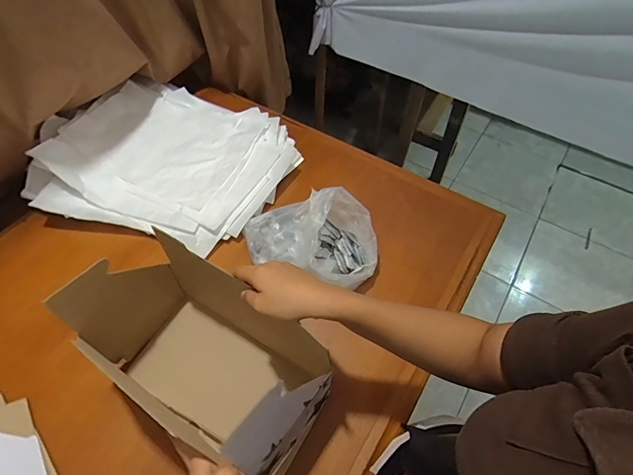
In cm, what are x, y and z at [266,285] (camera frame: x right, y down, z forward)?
(-5.3, 5.1, 41.0)

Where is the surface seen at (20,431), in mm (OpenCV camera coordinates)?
(-400, 263, 515)

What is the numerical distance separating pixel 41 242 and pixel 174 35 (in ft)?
1.64

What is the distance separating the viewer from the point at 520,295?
1426 millimetres

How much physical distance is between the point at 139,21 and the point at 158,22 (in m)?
0.04

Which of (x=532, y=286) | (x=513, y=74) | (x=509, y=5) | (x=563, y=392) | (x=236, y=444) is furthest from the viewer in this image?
(x=532, y=286)

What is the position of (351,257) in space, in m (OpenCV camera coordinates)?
(0.060, 0.034, 0.655)

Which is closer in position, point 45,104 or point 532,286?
point 45,104

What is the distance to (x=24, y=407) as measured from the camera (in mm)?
539

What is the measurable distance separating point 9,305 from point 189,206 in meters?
0.33

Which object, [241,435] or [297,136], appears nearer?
[241,435]

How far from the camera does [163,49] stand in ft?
2.69

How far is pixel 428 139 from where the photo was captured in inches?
62.17

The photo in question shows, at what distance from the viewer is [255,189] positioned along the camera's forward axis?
28.92 inches

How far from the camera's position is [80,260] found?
0.67 m

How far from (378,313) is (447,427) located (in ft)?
0.70

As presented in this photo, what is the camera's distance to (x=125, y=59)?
0.76 metres

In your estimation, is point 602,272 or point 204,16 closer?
point 204,16

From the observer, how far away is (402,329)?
403mm

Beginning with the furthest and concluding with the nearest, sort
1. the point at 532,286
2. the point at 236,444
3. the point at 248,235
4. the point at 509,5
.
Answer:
the point at 532,286, the point at 509,5, the point at 248,235, the point at 236,444

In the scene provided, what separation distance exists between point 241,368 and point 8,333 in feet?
1.25

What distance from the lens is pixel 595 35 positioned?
72.8cm

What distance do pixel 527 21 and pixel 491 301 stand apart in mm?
999
